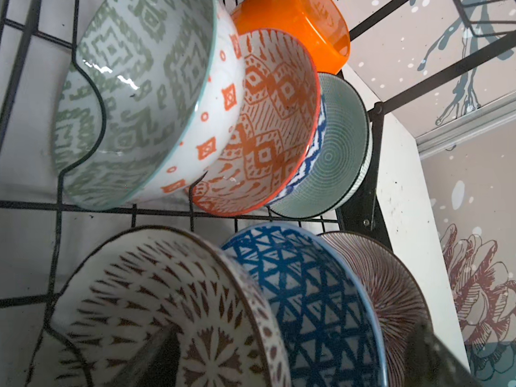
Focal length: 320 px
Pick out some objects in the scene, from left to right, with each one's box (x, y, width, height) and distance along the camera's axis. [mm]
1. orange patterned bowl: [193, 29, 128, 187], 195 mm
2. green patterned bowl: [269, 74, 102, 145], 220 mm

